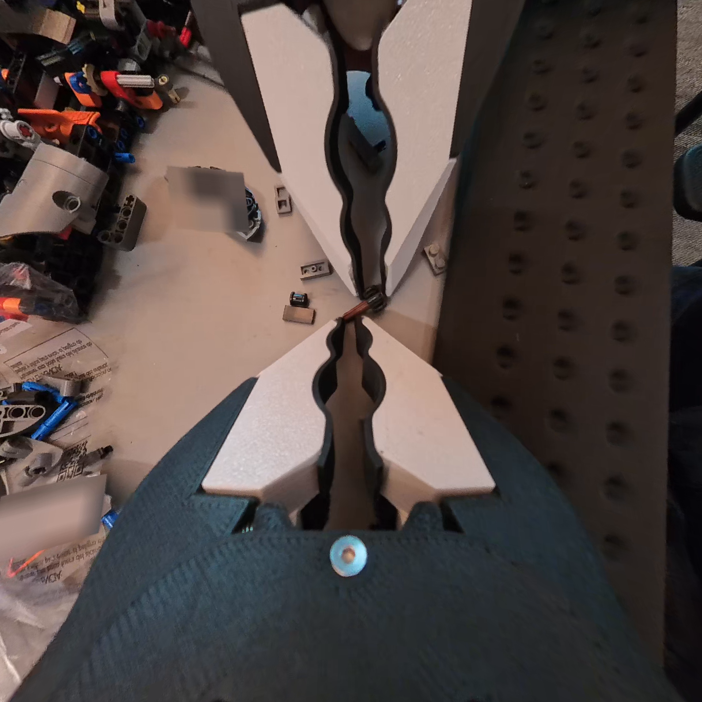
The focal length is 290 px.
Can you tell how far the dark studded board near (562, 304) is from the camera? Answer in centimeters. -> 13.0 cm.
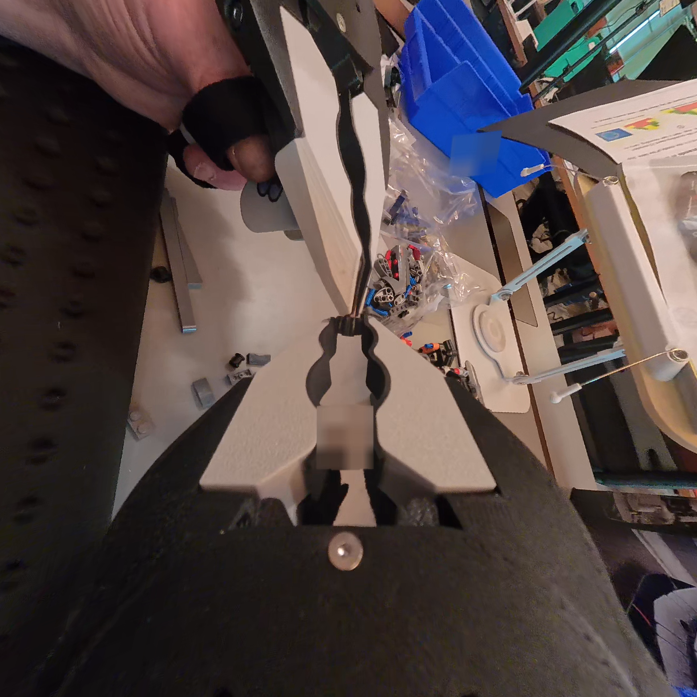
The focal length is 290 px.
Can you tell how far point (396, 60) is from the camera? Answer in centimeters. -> 50.2 cm.
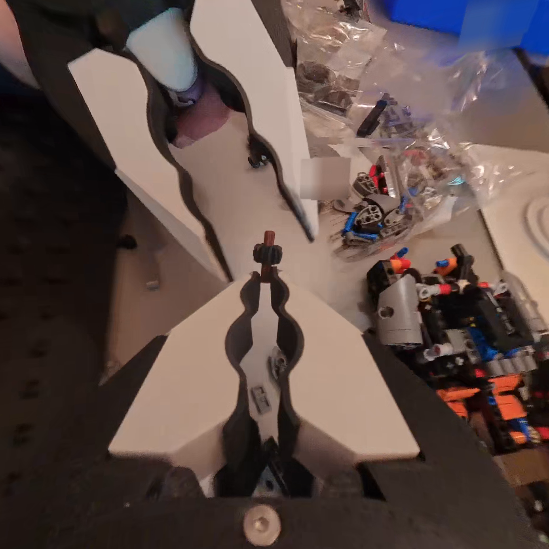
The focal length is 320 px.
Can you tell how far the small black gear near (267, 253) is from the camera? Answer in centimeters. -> 14.3 cm.
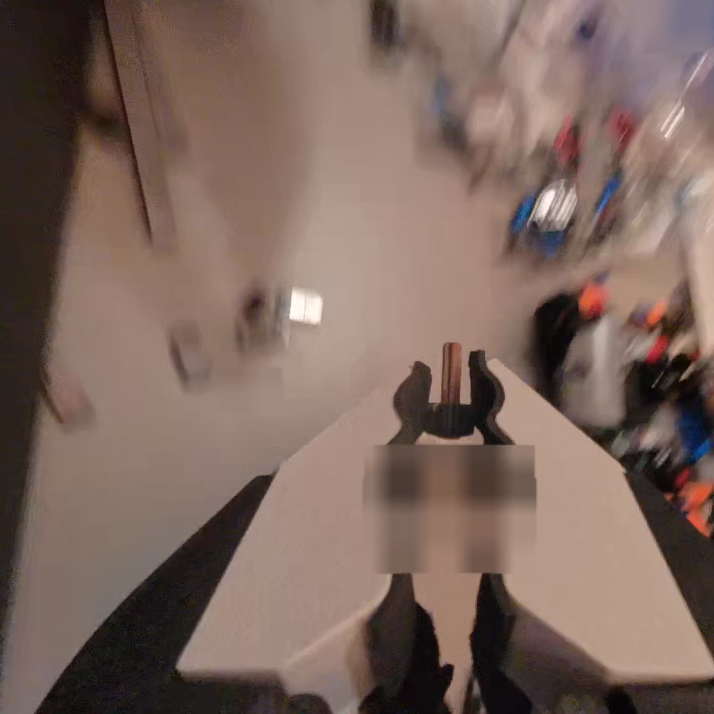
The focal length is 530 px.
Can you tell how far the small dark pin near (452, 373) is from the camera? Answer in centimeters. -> 13.5 cm.
